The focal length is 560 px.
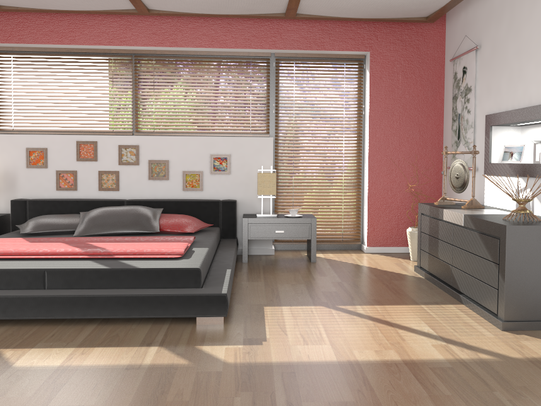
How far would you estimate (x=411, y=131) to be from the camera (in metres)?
5.81

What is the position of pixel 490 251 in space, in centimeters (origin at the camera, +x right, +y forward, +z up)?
(134, 338, -29)

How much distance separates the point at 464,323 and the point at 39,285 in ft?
8.37

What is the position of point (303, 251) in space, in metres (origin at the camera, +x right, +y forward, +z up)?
(0.36, 5.98, -0.51)

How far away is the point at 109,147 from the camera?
562 cm

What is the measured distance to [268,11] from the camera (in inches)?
207

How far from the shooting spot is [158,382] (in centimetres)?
246

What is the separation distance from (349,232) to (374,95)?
4.91ft

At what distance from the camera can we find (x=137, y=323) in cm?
335

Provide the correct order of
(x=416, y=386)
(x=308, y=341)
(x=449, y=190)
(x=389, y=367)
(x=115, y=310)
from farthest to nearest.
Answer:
1. (x=449, y=190)
2. (x=115, y=310)
3. (x=308, y=341)
4. (x=389, y=367)
5. (x=416, y=386)

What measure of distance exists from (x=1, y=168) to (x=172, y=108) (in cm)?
177

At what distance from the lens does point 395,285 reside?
14.2ft

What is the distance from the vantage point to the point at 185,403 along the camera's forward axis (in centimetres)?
225

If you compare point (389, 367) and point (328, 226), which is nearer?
point (389, 367)

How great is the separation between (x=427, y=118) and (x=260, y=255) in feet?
7.39

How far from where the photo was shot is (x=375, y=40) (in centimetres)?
572

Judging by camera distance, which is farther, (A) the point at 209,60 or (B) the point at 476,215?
(A) the point at 209,60

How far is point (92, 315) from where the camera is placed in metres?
3.27

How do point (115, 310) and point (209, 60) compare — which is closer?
point (115, 310)

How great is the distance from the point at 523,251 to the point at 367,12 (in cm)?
284

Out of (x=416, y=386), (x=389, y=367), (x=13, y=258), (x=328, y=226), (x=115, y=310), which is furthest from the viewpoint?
(x=328, y=226)

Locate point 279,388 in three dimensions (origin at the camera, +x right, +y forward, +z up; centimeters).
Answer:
(4, 240, -79)

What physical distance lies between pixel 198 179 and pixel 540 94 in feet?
10.6
